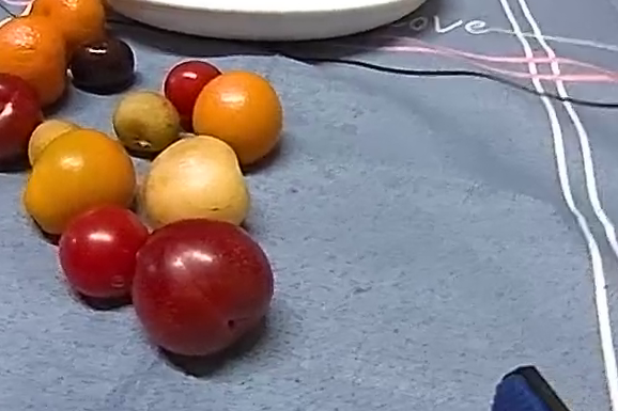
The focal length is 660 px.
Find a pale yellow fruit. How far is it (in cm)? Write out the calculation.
Position in the image: (191, 178)
Opposite edges: (142, 183), (243, 179)
Size in pixels = √((243 - 142)² + (183 - 179)²) = 101 px
Physical size ≈ 3.5 cm
Depth = focal length · physical size / size in pixels = 660 · 3.5 / 101 = 22.9 cm
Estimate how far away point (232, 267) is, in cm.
18.2
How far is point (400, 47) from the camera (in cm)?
34.6
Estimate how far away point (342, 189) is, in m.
0.258
